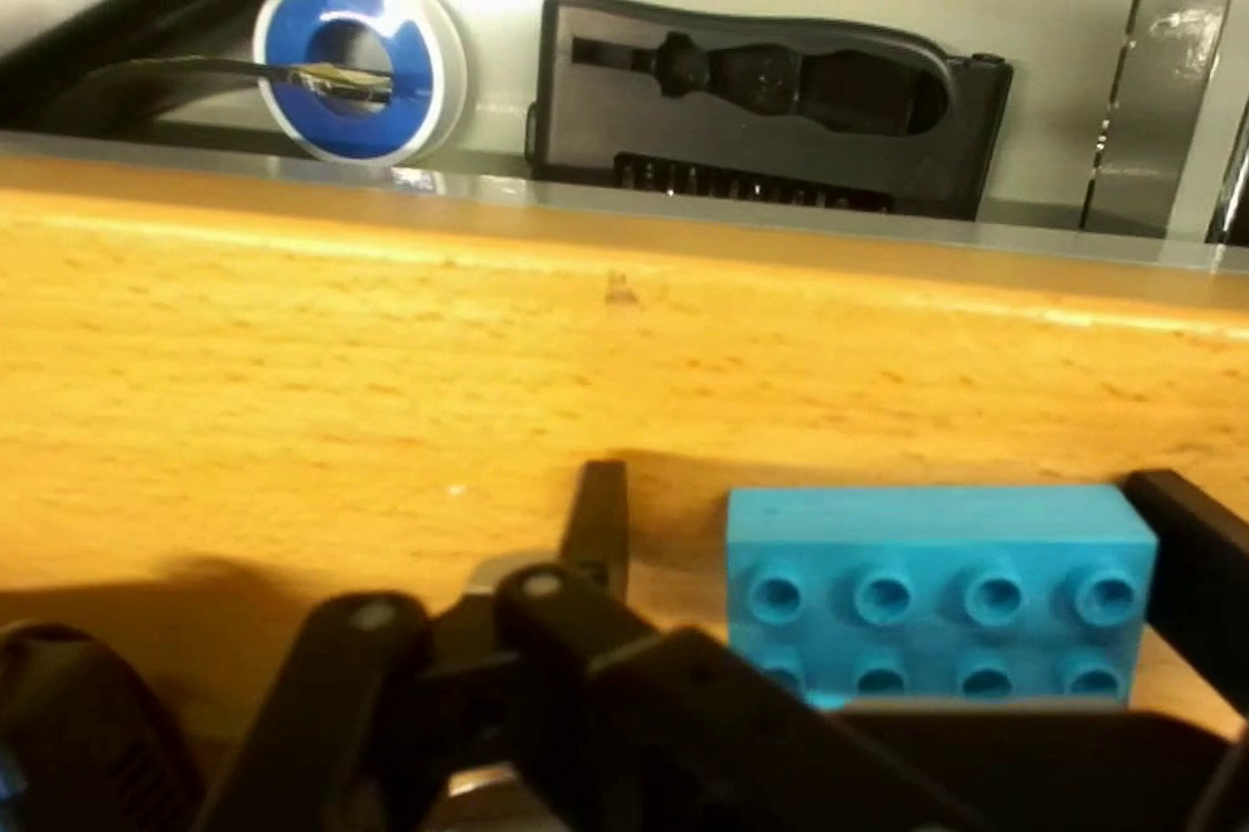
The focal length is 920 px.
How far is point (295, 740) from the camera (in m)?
0.09
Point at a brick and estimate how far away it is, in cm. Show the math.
Location: (942, 578)
Opposite edges: (727, 598), (1149, 594)
Size in the image = sqrt((1149 - 727)^2 + (598 - 594)^2) = 422 px
Real size: about 6.4 cm
Depth = focal length * real size / size in the image = 920 * 6.4 / 422 = 14.0 cm
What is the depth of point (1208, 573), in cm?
13.4
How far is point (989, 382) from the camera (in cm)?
15.3
